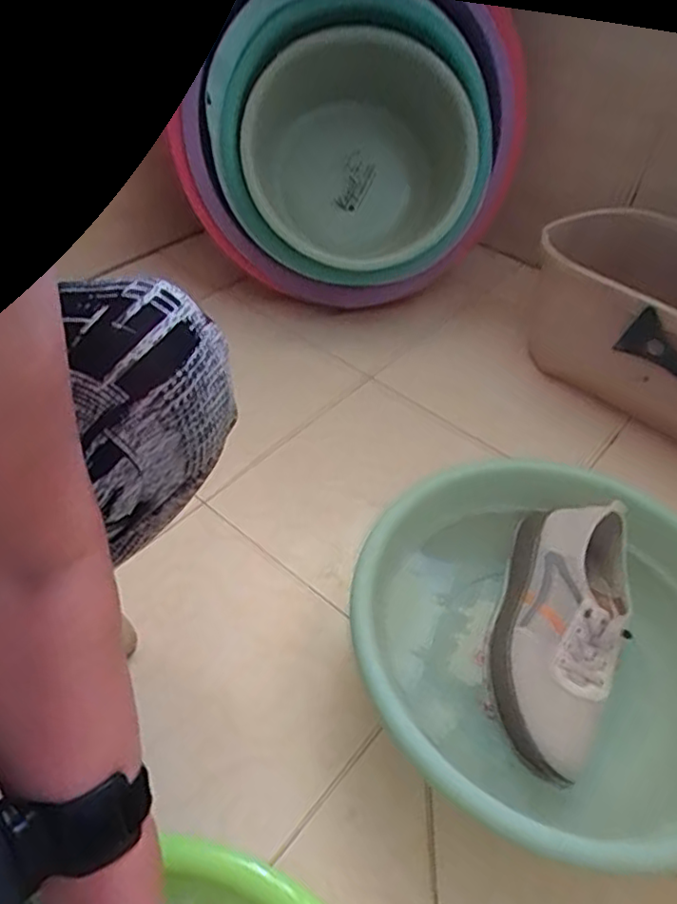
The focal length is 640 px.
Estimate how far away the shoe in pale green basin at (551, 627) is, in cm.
54.9
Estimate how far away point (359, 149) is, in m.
0.832
